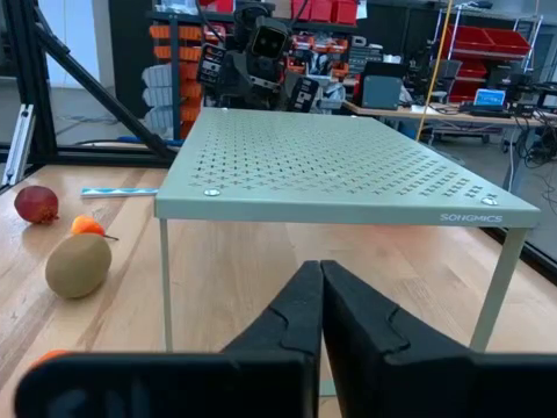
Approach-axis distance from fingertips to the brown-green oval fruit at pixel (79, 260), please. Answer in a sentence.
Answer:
In the gripper's forward direction, the gap from the tips to the brown-green oval fruit at pixel (79, 260) measures 8.2 inches.
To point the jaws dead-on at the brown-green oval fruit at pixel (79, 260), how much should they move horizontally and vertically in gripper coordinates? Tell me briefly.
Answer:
You'd move 7.8 inches to the left and 4.3 inches down.
